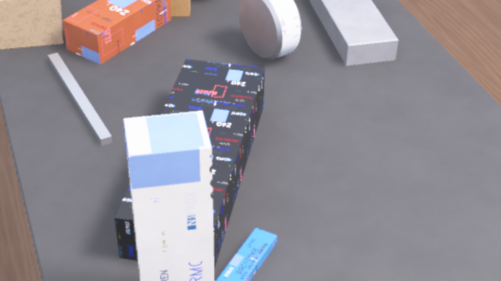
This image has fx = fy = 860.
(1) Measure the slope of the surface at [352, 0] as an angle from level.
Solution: 0°
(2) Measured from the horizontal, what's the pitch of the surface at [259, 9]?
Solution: 90°
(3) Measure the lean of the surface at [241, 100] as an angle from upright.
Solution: 90°
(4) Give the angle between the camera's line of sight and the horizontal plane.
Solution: 38°
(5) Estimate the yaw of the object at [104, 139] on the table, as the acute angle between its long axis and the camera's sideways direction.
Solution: 63°
